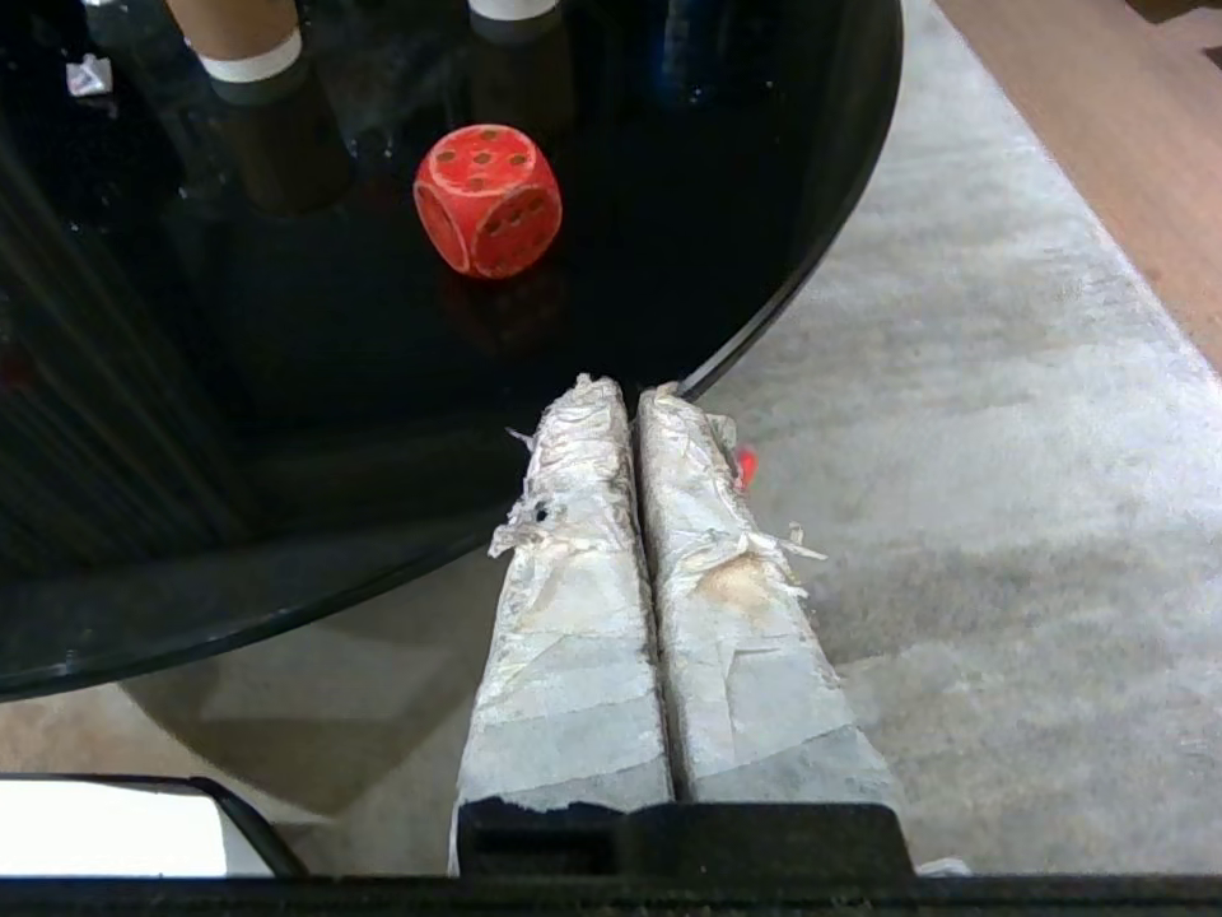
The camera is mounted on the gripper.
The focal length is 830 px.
[INFO] the red die distance from viewpoint: 34.2cm
[INFO] the red die width, estimated: 6.2cm
